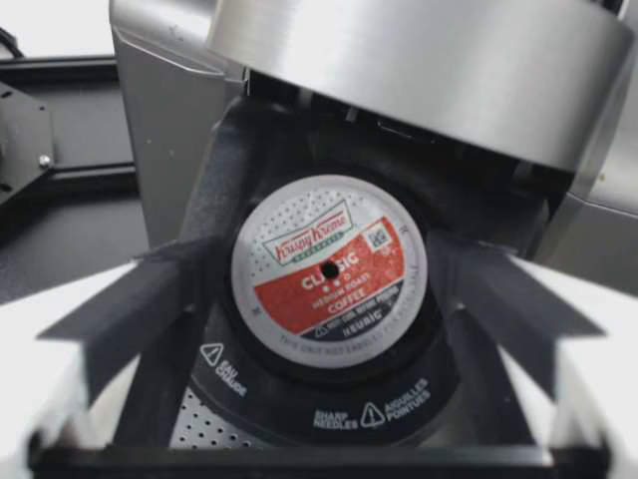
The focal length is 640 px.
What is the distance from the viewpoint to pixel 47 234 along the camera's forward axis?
50.2 centimetres

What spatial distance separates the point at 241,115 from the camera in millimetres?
187

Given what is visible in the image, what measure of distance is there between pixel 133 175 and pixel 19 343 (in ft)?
1.596

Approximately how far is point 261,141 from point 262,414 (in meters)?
0.075

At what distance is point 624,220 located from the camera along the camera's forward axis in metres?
0.209

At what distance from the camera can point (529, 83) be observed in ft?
0.410

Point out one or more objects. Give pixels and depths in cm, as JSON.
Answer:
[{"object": "black round capsule container", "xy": [300, 409], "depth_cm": 16.6}]

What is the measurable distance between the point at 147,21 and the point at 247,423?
0.143m

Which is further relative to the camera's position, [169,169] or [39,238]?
[39,238]

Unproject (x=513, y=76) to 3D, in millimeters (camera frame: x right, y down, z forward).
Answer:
(38, -34, 123)

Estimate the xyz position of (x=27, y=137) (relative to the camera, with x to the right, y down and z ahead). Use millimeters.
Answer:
(-240, -93, 526)

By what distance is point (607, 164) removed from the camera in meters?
0.200

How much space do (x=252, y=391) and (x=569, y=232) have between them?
0.124 meters

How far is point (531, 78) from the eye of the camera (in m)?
0.125

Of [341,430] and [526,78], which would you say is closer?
[526,78]

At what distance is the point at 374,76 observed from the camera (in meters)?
0.121

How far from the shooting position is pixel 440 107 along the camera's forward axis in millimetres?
122

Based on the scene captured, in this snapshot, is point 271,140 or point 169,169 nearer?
point 271,140
